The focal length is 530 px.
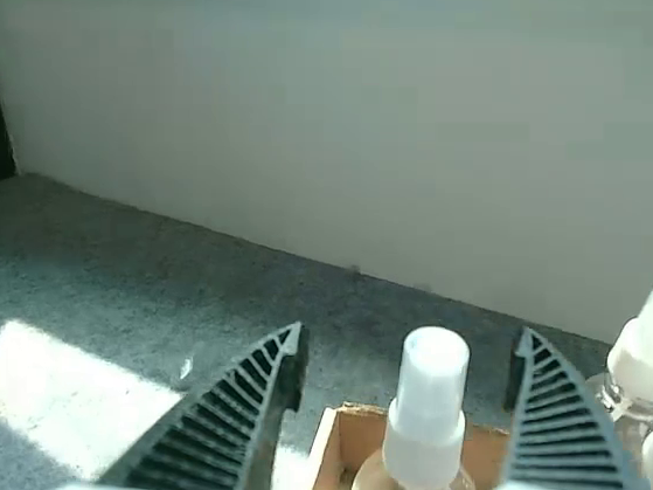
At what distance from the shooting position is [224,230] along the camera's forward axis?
1.687ft

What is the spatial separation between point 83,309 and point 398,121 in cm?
27.4

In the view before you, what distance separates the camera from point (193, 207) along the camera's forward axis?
1.704 ft

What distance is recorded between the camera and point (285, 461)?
11.13 inches

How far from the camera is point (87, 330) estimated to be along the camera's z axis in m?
0.385

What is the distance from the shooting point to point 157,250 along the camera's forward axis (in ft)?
1.597

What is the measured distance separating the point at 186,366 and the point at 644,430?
267mm

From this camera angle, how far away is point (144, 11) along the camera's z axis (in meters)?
0.442

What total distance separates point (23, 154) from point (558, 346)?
0.585 m

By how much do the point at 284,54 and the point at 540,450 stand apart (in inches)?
14.77

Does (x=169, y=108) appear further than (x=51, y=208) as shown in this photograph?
No

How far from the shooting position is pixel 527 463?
7.9cm

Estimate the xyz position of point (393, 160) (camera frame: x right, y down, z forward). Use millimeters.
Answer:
(51, -65, 401)

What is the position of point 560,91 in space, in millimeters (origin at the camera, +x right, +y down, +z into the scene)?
(144, -95, 317)

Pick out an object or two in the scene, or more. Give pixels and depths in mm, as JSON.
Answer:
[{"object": "corner bottle", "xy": [432, 380], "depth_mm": 128}]

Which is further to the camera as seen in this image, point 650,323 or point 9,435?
point 9,435

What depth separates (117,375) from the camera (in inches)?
13.51

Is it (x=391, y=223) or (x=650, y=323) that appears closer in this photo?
(x=650, y=323)
